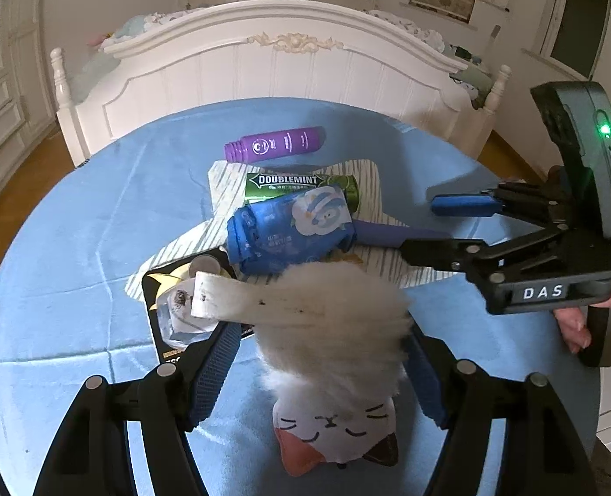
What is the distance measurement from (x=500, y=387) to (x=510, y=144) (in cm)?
254.2

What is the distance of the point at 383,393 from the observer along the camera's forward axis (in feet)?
0.31

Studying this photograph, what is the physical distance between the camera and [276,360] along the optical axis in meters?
0.10

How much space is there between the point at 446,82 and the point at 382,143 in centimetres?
95.7

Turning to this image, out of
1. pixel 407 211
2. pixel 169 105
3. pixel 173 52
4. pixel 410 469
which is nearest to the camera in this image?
pixel 410 469

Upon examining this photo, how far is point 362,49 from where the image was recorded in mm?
755

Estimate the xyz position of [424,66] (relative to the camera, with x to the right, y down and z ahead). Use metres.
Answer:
(0.459, -0.714, 0.804)

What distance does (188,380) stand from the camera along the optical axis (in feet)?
0.23

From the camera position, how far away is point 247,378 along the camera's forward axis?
12.0 cm

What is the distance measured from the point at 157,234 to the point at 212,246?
0.148ft

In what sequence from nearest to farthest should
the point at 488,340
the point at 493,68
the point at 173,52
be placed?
the point at 488,340 < the point at 173,52 < the point at 493,68

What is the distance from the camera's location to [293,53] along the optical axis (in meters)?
0.75

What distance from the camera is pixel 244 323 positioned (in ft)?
0.35

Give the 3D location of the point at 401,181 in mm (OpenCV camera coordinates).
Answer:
(91, -64, 241)

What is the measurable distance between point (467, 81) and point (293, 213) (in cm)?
123.5

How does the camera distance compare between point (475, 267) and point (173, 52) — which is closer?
point (475, 267)

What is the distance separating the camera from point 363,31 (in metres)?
0.69

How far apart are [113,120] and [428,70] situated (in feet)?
4.19

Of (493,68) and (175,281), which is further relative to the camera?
(493,68)

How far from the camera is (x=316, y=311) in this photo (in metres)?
0.10

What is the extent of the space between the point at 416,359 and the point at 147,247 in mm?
173

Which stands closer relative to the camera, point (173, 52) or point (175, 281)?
point (175, 281)

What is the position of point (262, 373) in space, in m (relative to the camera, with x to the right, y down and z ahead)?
(-0.022, 0.062, 0.123)
